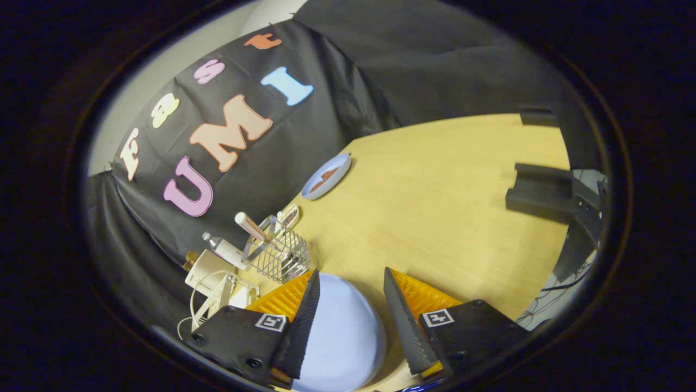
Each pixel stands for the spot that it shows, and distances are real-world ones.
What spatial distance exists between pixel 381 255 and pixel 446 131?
14.32 inches

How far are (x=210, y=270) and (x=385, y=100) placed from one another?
3.870 feet

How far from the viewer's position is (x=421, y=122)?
80.3 centimetres

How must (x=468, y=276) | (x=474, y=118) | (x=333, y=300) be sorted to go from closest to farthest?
(x=468, y=276) → (x=333, y=300) → (x=474, y=118)

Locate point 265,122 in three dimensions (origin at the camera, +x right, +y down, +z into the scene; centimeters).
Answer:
(-41.8, -44.0, 69.7)

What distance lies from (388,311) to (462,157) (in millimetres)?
272

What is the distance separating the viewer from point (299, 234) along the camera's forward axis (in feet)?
1.359

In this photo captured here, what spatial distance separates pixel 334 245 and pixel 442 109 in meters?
0.822

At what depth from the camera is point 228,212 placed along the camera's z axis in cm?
74.8

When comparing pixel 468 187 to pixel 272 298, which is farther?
pixel 468 187

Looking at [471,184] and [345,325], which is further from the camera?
[471,184]

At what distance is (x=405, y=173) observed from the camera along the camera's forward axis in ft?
1.059

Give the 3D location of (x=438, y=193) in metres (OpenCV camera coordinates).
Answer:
(0.117, -0.016, 0.224)

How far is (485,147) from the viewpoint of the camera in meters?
0.221

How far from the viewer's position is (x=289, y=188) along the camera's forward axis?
83.7 centimetres

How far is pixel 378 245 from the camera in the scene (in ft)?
0.728

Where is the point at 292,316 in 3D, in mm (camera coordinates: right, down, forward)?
(-34, 72, 76)

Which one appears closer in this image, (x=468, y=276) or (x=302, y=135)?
(x=468, y=276)

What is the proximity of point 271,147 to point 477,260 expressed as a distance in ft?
2.877

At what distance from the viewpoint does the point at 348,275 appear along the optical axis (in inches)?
8.26

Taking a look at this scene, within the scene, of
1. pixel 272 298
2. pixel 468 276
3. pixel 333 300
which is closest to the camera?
pixel 272 298

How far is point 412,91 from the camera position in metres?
0.657

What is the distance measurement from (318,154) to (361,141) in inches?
8.67
